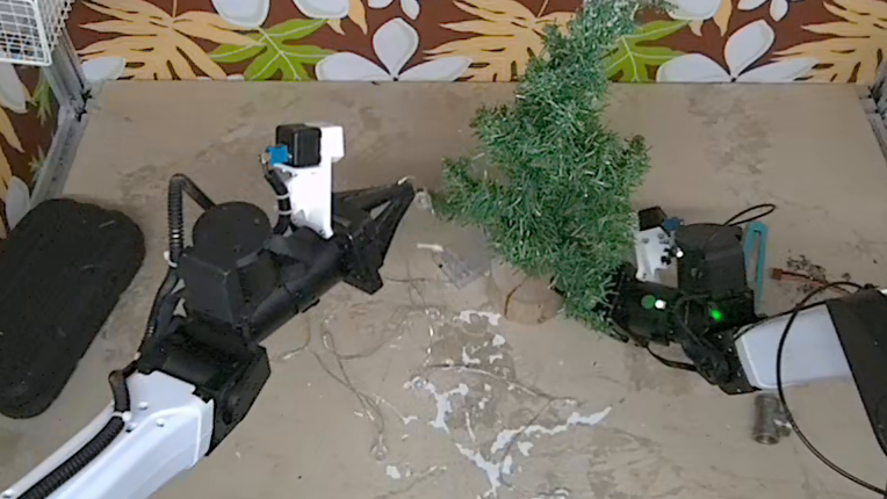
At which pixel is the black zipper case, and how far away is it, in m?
(36, 258), 0.978 m
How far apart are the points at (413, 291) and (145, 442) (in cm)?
51.6
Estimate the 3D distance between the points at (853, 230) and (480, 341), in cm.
50.7
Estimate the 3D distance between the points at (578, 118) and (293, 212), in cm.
24.9
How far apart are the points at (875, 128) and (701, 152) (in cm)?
27.6
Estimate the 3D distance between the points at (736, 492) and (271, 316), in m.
0.53
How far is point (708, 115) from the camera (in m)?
1.21
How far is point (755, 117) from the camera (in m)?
1.21
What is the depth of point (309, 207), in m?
0.70
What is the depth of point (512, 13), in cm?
116.5
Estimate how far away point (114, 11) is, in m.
1.17
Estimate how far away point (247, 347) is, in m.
0.64
